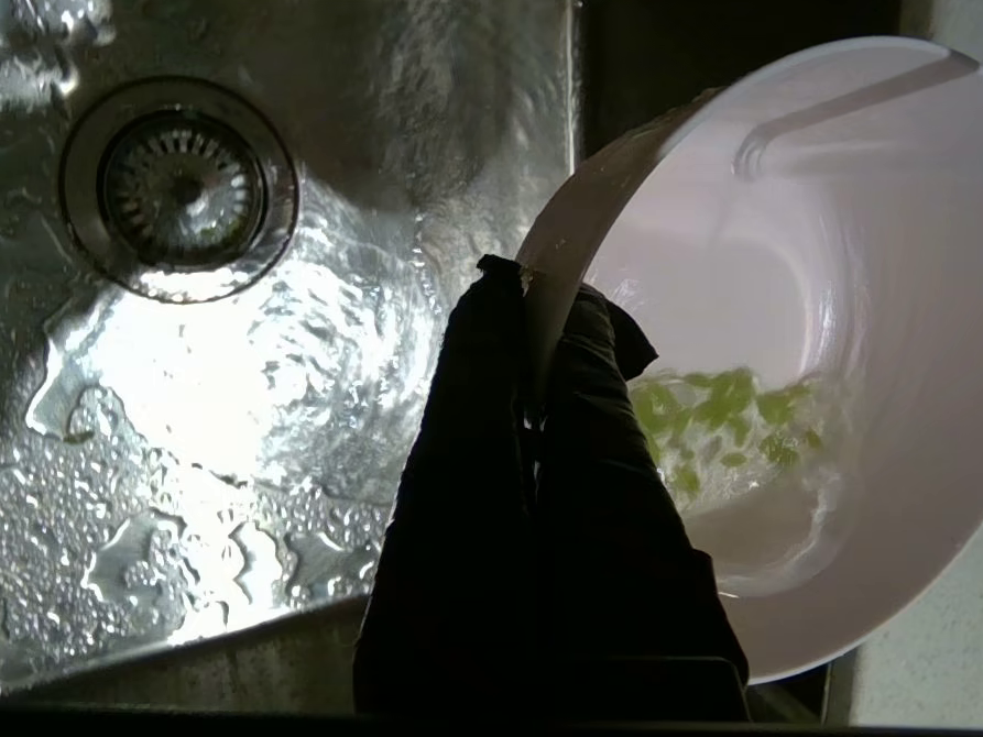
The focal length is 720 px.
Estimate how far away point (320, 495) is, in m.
0.44
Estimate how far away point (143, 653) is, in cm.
42.1
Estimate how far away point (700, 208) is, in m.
0.17
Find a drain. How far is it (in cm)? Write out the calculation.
Position in the image: (177, 166)
Opposite edges: (62, 190), (295, 190)
Size in pixels = 295 - 62 = 233 px
Physical size: about 11.5 cm
Distance from the camera = focal length * physical size / size in pixels = 720 * 11.5 / 233 = 35.5 cm
